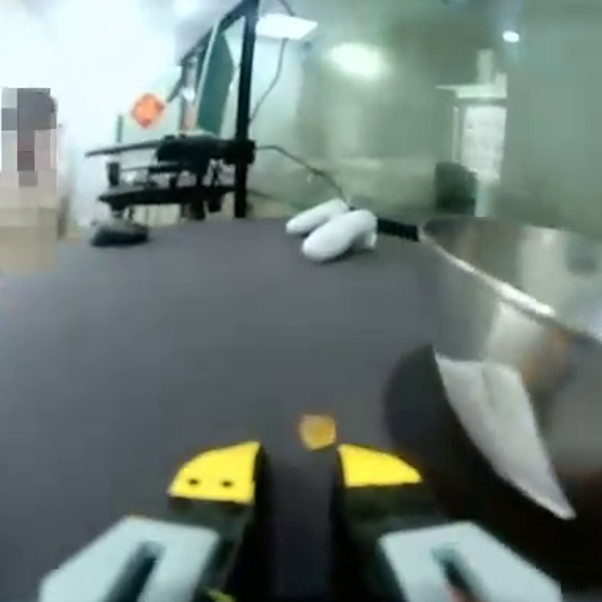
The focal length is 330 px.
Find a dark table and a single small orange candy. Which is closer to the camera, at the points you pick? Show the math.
Dark table: pixel (96, 371), depth ≈ 16.1 cm
Single small orange candy: pixel (318, 429), depth ≈ 13.1 cm
Depths: 13.1 < 16.1
Closer to the camera: single small orange candy
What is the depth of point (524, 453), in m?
0.058
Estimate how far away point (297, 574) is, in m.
0.075
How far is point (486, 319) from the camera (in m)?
0.062
